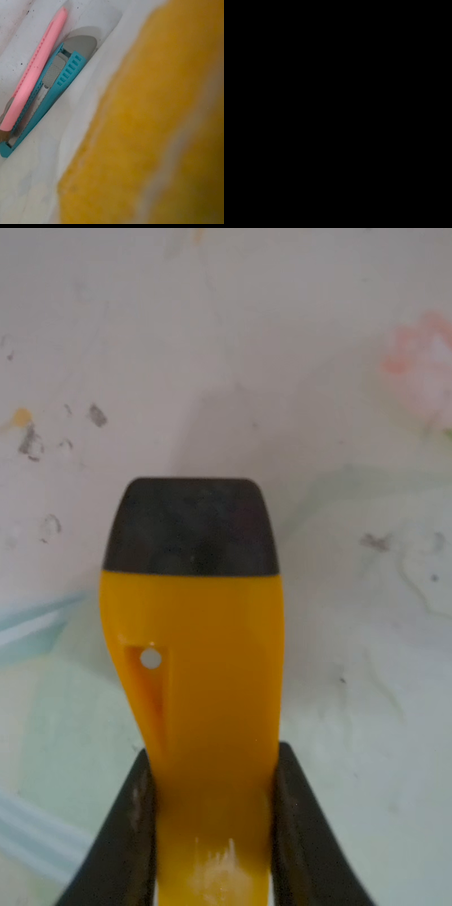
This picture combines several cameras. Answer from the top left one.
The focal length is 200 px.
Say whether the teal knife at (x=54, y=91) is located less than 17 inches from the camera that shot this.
Yes
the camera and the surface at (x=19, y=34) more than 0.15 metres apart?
Yes
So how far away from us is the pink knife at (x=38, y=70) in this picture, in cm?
The camera is 21.9 centimetres from the pink knife at (x=38, y=70).
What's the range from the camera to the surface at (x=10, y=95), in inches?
8.9 inches, roughly.
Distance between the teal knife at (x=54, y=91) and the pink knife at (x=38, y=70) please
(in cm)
It comes to 3.0 centimetres.
